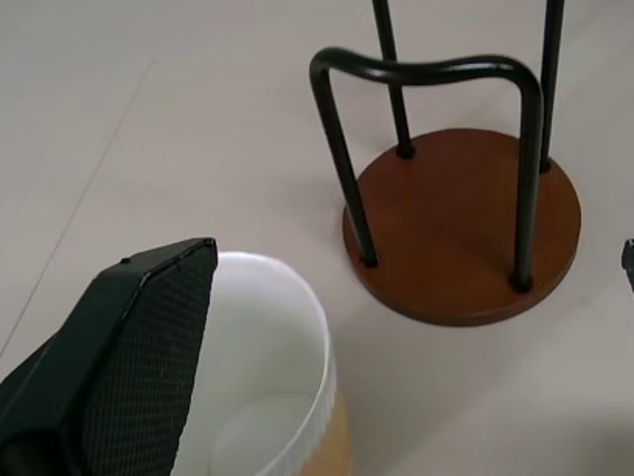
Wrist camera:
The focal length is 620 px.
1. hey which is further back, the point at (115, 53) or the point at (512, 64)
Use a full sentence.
Between the point at (115, 53) and the point at (512, 64), the one lying at greater depth is the point at (115, 53).
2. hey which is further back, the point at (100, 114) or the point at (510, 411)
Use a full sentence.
Between the point at (100, 114) and the point at (510, 411), the one lying at greater depth is the point at (100, 114).
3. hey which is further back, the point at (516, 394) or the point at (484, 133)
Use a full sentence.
Between the point at (516, 394) and the point at (484, 133), the one lying at greater depth is the point at (484, 133).
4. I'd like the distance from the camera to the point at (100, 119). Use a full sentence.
Relative to the camera, the point at (100, 119) sits at a depth of 383 mm.
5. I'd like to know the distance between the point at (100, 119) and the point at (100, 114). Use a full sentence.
The distance of the point at (100, 119) from the point at (100, 114) is about 4 mm.
